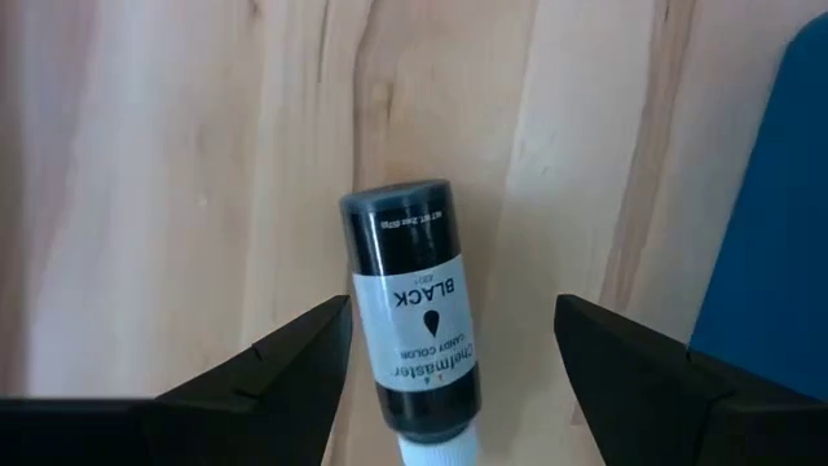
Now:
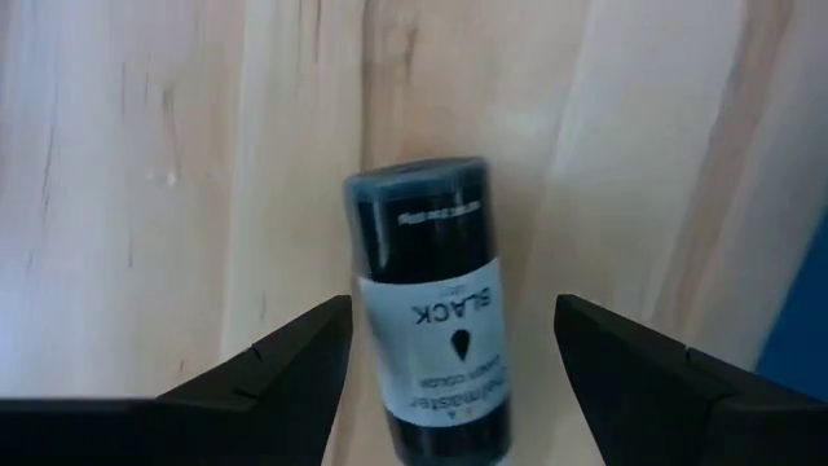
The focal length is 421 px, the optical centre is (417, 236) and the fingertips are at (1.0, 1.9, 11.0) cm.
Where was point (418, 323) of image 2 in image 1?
[398, 305]
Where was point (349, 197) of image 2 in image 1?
[344, 210]
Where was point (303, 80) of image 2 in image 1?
[306, 125]
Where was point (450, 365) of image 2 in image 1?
[424, 339]
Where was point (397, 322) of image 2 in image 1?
[382, 306]
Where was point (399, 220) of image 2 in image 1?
[381, 226]
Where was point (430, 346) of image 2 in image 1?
[407, 324]
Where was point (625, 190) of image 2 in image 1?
[567, 200]
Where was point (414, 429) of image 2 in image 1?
[397, 394]
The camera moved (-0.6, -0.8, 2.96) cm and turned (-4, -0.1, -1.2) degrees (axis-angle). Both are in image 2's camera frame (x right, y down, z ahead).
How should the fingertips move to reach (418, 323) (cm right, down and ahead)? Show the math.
In image 1: (398, 305)
Lens distortion: small
Without the rotation = (398, 305) rotated by (4, 0.1, 1.2) degrees = (398, 275)
Disparity in y = 275 - 323 = -48 px
Pixels from centre = 275 - 236 = 39 px
Depth = (focal length * move down - pixels from centre * move ahead) / disparity = (421 * (-0.8) - 39 * 2.96) / (-48) = (-336.8 - 115.44) / (-48) = -452.24 / (-48) = 9.4 cm
Right of the camera = (x - centre x) * depth / focal length = (418 - 417) * 9.4 / 421 = 0.0 cm
Down from the camera = (y - centre y) * depth / focal length = (323 - 236) * 9.4 / 421 = 1.9 cm
From the fingertips = (right, down, depth) - fingertips = (0.0, 1.9, 9.4) - (1.0, 1.9, 11.0) = (-1.0, 0.0, -1.6) cm
If I closed now, would that point be between the fingertips? yes
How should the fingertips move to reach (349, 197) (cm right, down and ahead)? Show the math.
In image 1: (344, 210)
Lens distortion: small
Without the rotation = (344, 210) rotated by (4, 0.1, 1.2) degrees = (345, 179)
Disparity in y = 179 - 197 = -18 px
Pixels from centre = 179 - 236 = -57 px
Depth = (focal length * move down - pixels from centre * move ahead) / disparity = (421 * (-0.8) - (-57) * 2.96) / (-18) = (-336.8 - (-168.72)) / (-18) = -168.08 / (-18) = 9.3 cm
Right of the camera = (x - centre x) * depth / focal length = (349 - 417) * 9.3 / 421 = -1.5 cm
Down from the camera = (y - centre y) * depth / focal length = (197 - 236) * 9.3 / 421 = -0.9 cm
From the fingertips = (right, down, depth) - fingertips = (-1.5, -0.9, 9.3) - (1.0, 1.9, 11.0) = (-2.5, -2.8, -1.7) cm
If I closed now, would that point be between the fingertips? no
